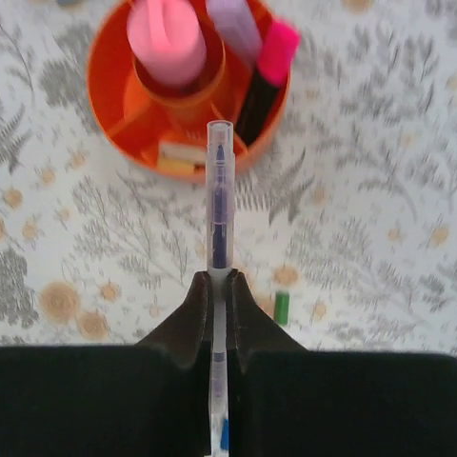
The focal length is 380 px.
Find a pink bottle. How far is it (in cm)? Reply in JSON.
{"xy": [163, 28], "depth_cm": 20.3}
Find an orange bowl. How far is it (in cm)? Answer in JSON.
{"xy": [135, 123], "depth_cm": 28.3}
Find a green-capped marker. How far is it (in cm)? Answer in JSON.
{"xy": [281, 302], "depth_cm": 34.9}
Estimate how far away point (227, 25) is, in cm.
22.1
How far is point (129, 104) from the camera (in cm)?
34.3
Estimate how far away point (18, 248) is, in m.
0.378
